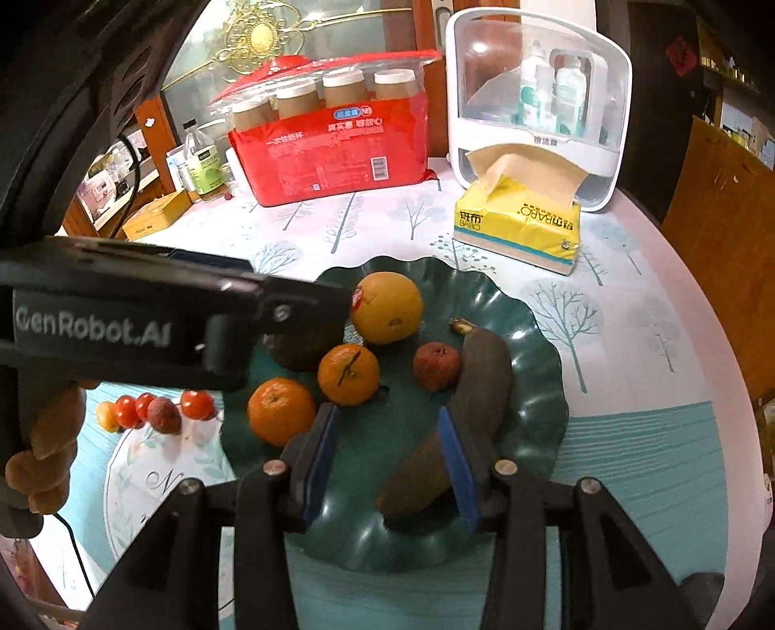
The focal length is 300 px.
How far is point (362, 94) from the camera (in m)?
0.286
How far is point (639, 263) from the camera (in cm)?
26.4
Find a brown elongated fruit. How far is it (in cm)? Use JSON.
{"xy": [480, 399], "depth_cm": 15.9}
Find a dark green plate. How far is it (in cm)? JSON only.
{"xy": [378, 432], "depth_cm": 18.1}
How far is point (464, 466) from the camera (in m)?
0.082
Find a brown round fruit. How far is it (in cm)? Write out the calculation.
Location: (437, 362)
Edge pixels: (436, 341), (436, 391)
Apparent span = 391 − 341 = 50 px
True span ≈ 3.1 cm
Distance = focal length × true span ÷ apparent span = 300 × 3.1 ÷ 50 = 18.6 cm
